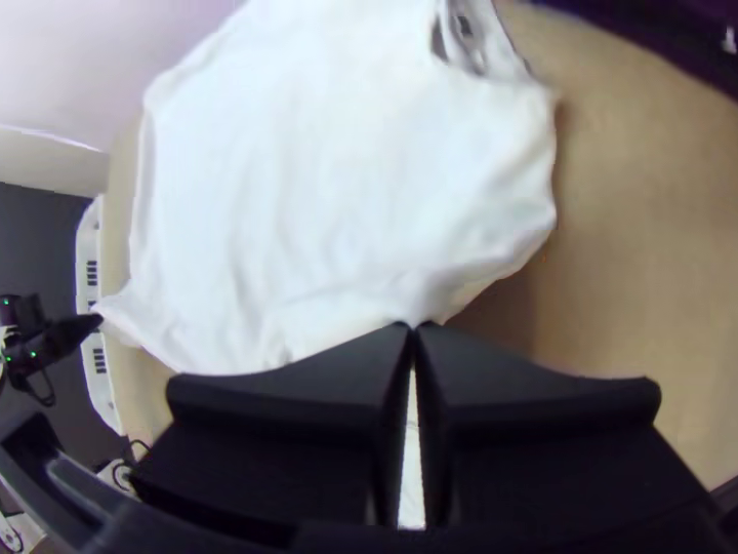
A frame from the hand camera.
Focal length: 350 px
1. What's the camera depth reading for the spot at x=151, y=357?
Close to 452 mm.
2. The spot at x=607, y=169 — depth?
Looks like 157 mm.
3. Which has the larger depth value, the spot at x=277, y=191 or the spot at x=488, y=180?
the spot at x=277, y=191
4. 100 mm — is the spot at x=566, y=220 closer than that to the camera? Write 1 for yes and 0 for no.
0
